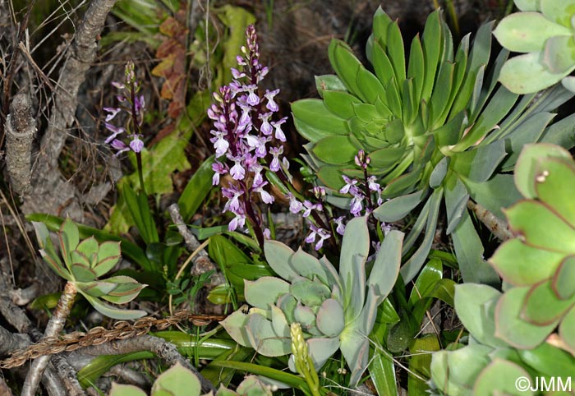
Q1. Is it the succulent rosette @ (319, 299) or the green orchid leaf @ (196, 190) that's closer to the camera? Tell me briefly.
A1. Looks like the succulent rosette.

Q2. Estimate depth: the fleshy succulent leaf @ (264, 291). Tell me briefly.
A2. 50.0 cm from the camera.

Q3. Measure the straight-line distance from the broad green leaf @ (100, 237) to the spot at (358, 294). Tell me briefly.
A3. Around 19.9 cm.

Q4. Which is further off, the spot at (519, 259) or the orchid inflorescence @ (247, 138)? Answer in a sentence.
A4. The farther one is the orchid inflorescence @ (247, 138).

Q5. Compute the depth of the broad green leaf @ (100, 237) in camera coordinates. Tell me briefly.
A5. Estimated at 61.0 cm.

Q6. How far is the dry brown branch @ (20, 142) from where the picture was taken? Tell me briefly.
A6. Depth: 55.7 cm.

